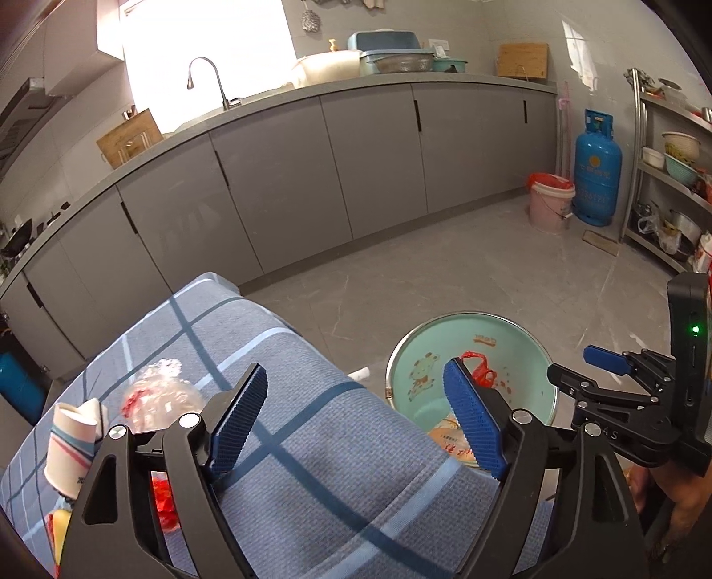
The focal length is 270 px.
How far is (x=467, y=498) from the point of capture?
0.12 metres

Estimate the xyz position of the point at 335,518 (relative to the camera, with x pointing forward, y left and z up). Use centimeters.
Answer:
(12.8, 1.0, -13.9)

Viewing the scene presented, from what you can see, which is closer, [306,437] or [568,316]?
[306,437]

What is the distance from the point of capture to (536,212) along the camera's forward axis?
1138 millimetres

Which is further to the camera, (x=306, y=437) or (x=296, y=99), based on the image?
(x=296, y=99)

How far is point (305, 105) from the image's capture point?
83.1 centimetres

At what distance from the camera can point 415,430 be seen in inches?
6.93

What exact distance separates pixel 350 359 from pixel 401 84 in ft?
3.56

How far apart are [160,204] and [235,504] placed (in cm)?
105.6

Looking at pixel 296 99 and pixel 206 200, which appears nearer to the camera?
pixel 296 99

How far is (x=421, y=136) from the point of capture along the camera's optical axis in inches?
41.38

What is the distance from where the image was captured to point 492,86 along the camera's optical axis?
98.0 cm

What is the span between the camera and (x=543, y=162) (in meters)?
1.37

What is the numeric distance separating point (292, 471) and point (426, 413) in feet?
1.25

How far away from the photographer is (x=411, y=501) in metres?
0.13

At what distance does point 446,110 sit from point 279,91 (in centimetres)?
88.6

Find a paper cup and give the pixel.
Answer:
[74,446]

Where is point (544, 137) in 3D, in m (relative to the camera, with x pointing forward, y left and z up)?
(1.258, -1.263, 1.020)

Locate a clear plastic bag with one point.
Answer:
[161,397]
